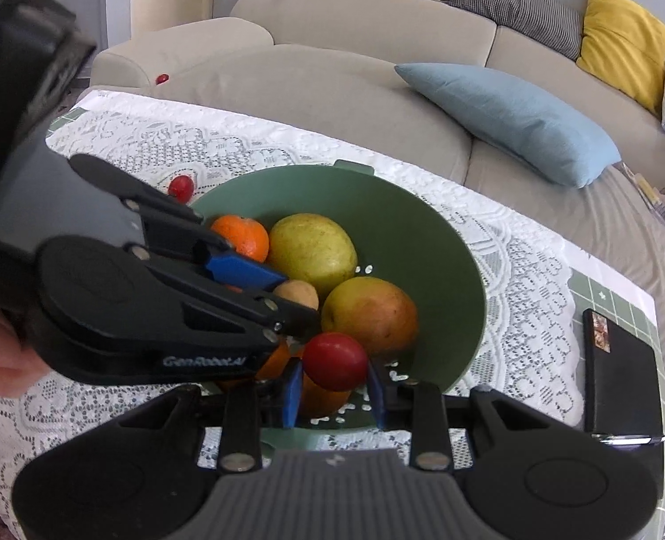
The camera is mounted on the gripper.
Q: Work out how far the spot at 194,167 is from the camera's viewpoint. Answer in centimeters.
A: 37 centimeters
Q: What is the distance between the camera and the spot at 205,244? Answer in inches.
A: 6 inches
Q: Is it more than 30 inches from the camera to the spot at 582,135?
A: No
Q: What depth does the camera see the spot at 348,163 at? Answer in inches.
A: 10 inches
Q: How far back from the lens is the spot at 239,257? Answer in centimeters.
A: 17 centimeters
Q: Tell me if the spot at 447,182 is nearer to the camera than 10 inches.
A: No
